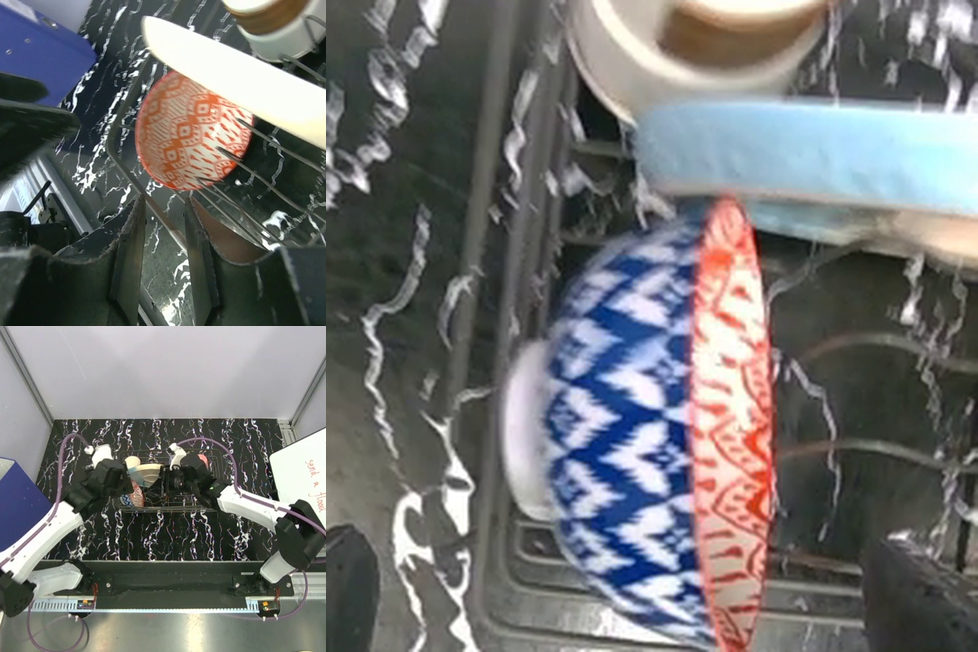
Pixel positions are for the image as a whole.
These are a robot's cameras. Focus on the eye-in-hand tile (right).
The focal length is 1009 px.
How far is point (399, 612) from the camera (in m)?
0.327
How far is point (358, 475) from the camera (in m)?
0.326
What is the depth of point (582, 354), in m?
0.222
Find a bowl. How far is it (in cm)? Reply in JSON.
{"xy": [673, 437], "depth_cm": 20.5}
